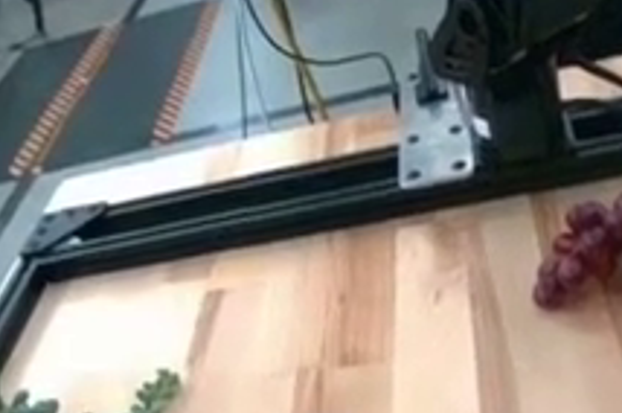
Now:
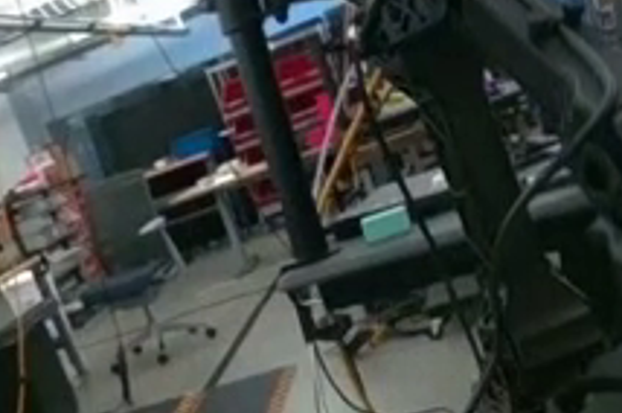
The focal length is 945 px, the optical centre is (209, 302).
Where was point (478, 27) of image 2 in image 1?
moved
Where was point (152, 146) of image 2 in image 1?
out of view
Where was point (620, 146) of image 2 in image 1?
moved
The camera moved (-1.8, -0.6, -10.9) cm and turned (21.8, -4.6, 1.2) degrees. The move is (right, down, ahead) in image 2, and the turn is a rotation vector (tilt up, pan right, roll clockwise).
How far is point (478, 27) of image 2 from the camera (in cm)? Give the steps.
Same point in image 1: it moved, so can't triangulate
Estimated depth ~ 56.5 cm
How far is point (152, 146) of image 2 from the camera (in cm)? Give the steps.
Same point in image 1: out of view, so can't triangulate
Estimated depth ~ 556.9 cm
